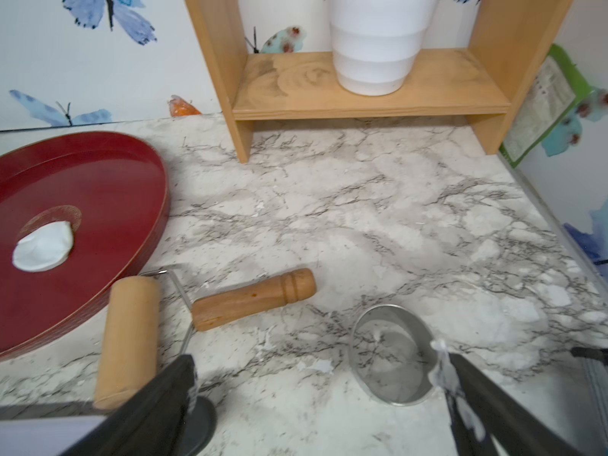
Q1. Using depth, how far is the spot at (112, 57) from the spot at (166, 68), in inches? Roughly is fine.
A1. 3 in

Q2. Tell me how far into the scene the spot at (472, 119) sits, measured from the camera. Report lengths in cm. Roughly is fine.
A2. 39 cm

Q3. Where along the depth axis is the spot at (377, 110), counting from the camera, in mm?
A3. 311 mm

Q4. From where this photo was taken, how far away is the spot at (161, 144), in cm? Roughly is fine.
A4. 41 cm

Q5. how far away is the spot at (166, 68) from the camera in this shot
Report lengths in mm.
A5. 419 mm

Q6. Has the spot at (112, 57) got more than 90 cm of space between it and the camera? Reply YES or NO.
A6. NO

